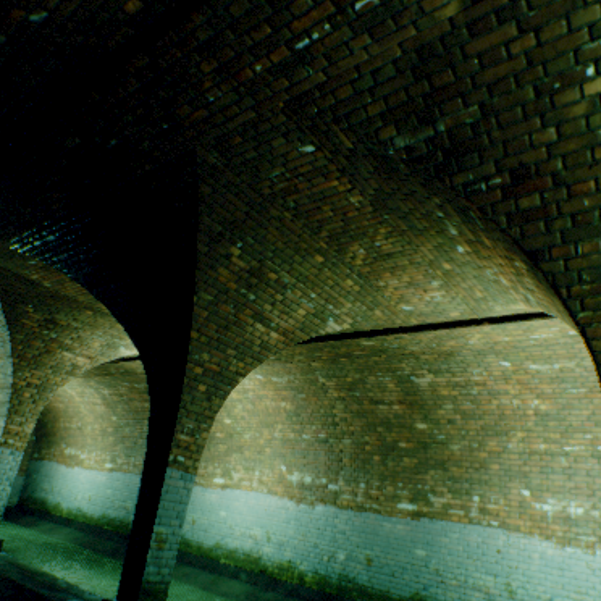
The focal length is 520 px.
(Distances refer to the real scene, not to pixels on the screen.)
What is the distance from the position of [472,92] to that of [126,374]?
1139 cm

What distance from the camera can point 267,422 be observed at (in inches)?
447

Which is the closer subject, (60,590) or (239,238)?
(239,238)

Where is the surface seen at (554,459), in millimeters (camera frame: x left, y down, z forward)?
(-3876, 2465, 7797)

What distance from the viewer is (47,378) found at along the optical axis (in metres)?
9.55

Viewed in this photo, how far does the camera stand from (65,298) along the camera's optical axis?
28.2 feet

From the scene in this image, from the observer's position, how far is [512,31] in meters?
3.19

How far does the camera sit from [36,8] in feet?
11.0

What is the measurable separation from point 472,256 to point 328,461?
6.49 meters

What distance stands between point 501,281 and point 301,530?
7153 millimetres

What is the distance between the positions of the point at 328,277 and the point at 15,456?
23.2 ft

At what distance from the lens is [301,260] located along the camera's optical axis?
597 centimetres

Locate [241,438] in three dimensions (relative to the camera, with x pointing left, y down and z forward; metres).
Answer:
(1.41, 3.33, 11.90)

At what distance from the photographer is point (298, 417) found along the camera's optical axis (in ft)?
35.4

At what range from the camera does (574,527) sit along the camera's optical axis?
7388mm

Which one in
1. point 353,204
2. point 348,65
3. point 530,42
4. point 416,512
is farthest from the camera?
point 416,512

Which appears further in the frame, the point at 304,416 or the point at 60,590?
the point at 304,416

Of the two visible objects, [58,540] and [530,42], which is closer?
[530,42]

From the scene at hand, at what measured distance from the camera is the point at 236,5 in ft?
10.6

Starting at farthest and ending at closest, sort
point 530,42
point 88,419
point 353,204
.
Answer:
point 88,419 → point 353,204 → point 530,42

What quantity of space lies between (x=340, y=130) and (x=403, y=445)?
678cm

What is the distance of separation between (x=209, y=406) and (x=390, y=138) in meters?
3.96

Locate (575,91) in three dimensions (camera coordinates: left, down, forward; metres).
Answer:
(-1.57, -1.17, 3.25)
